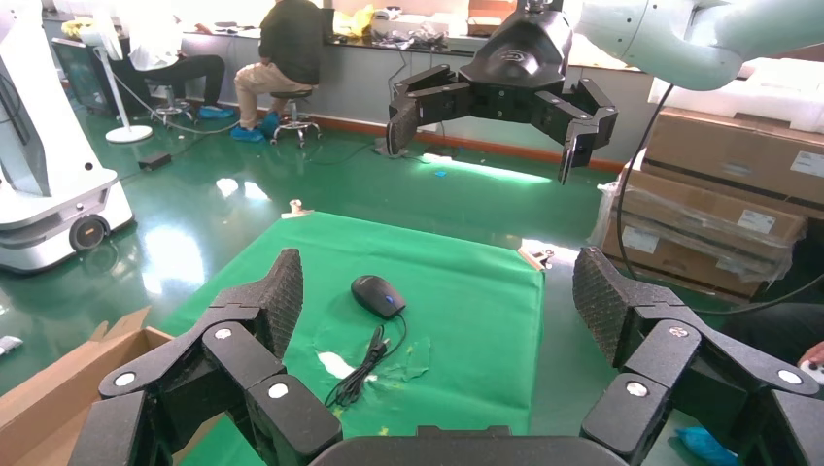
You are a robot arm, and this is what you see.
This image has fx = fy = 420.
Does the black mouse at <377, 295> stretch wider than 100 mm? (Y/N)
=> N
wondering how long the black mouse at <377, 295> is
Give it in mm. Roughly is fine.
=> 96 mm
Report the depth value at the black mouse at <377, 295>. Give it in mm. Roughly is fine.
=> 733 mm
